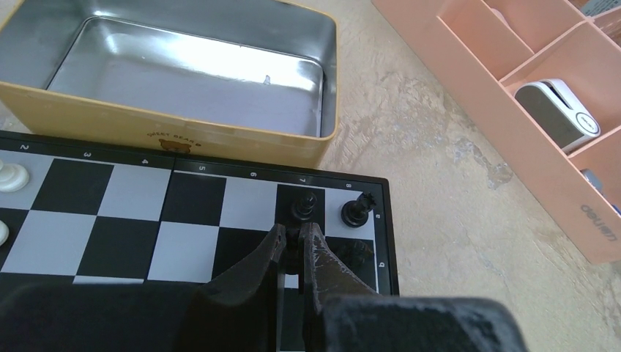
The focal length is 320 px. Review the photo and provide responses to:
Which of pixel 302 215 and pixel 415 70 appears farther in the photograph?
pixel 415 70

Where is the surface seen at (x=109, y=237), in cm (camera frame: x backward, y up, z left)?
(-16.5, -3.1, 10.9)

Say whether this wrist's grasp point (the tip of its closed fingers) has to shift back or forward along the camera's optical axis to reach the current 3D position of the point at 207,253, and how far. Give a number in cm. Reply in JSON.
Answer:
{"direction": "forward", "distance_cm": 2.5}

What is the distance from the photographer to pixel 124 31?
0.797ft

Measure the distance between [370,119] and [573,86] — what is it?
0.18 m

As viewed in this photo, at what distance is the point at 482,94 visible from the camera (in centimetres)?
27.3

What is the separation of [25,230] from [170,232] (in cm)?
6.8

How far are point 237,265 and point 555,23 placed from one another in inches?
12.44

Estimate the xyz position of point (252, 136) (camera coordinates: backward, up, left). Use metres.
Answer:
(-0.180, 0.024, 0.036)

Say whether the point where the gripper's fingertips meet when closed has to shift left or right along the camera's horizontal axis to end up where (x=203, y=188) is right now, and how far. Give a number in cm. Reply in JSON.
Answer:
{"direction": "left", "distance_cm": 6.0}

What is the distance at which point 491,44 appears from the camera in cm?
27.2

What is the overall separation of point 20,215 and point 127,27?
0.16 m

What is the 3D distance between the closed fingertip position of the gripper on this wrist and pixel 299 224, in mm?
44

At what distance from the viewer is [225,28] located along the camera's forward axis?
0.826 ft

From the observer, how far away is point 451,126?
0.930ft

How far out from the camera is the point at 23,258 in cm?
15.2

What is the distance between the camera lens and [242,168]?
0.659ft

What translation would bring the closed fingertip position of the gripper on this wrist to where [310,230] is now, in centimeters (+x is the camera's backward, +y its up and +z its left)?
(1.5, 0.3, -0.6)

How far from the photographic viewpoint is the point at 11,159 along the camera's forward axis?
171 millimetres

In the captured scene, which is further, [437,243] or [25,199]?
[437,243]

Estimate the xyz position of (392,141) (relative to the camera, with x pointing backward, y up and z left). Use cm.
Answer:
(-26.0, 3.1, -6.4)

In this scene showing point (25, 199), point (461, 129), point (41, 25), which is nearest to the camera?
point (25, 199)

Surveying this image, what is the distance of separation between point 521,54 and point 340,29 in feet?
0.53

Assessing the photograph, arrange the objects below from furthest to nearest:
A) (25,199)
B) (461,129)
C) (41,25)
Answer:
(461,129), (41,25), (25,199)

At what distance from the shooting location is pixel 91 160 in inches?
7.12

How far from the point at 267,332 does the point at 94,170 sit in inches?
6.53

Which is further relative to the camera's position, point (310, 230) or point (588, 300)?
point (588, 300)
